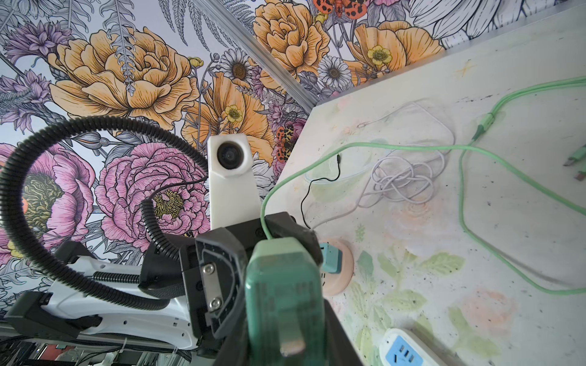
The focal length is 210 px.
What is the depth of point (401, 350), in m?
0.254
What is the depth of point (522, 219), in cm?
24.3
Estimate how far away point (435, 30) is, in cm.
44.8
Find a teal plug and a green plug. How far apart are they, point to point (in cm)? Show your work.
Teal plug: at (331, 258), depth ≈ 36.1 cm
Green plug: at (282, 285), depth ≈ 7.3 cm
Gap in the image plane ≈ 11.2 cm
Depth gap = 36.1 − 7.3 = 28.8 cm
Straight-line distance = √(gap in the image plane² + depth gap²) = √(11.2² + 28.8²) = 30.9 cm
